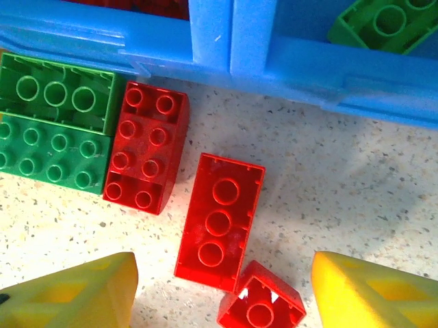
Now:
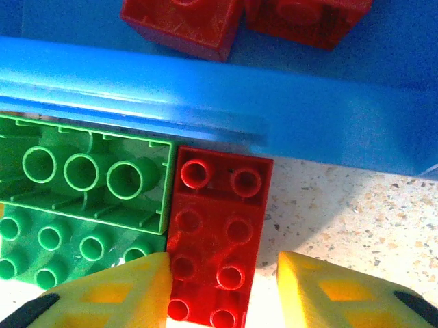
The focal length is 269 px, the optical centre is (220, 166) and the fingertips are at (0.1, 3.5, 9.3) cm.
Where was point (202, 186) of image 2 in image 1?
[138, 106]
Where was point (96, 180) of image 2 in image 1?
[65, 99]
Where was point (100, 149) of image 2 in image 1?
[71, 82]
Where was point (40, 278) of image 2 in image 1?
[23, 165]
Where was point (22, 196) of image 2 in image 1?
[15, 109]
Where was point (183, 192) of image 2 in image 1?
[126, 110]
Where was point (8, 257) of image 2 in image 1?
[2, 152]
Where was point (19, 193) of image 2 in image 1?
[13, 108]
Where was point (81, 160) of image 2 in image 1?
[56, 86]
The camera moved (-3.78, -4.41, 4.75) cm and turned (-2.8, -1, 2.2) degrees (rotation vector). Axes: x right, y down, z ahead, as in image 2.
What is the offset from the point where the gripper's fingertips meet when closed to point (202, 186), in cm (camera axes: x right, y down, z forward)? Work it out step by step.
Match in image 1: (138, 106)
Lens distortion: small
Without the rotation = (138, 106) rotated by (2.8, 1, -2.2) degrees = (140, 96)
Disparity in y = 96 - 186 = -90 px
Pixels from centre = 96 - 166 = -70 px
Depth = (focal length · move down - pixels from centre · move ahead) / disparity = (269 · (-4.41) - (-70) · 4.75) / (-90) = (-1186.29 - (-332.5)) / (-90) = -853.79 / (-90) = 9.5 cm
Right of the camera = (x - centre x) · depth / focal length = (202 - 220) · 9.5 / 269 = -0.6 cm
Down from the camera = (y - centre y) · depth / focal length = (186 - 166) · 9.5 / 269 = 0.7 cm
From the fingertips = (right, down, depth) - fingertips = (-0.6, 0.7, 9.5) - (0.1, 3.5, 9.3) = (-0.7, -2.8, 0.2) cm
Is that point where the fingertips would close? no
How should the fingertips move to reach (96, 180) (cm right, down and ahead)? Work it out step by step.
Match in image 1: (65, 99)
Lens distortion: small
Without the rotation = (65, 99) rotated by (2.8, 1, -2.2) degrees = (67, 92)
Disparity in y = 92 - 180 = -88 px
Pixels from centre = 92 - 166 = -74 px
Depth = (focal length · move down - pixels from centre · move ahead) / disparity = (269 · (-4.41) - (-74) · 4.75) / (-88) = (-1186.29 - (-351.5)) / (-88) = -834.79 / (-88) = 9.5 cm
Right of the camera = (x - centre x) · depth / focal length = (96 - 220) · 9.5 / 269 = -4.4 cm
Down from the camera = (y - centre y) · depth / focal length = (180 - 166) · 9.5 / 269 = 0.5 cm
From the fingertips = (right, down, depth) - fingertips = (-4.4, 0.5, 9.5) - (0.1, 3.5, 9.3) = (-4.5, -3.0, 0.2) cm
Is that point where the fingertips would close? no
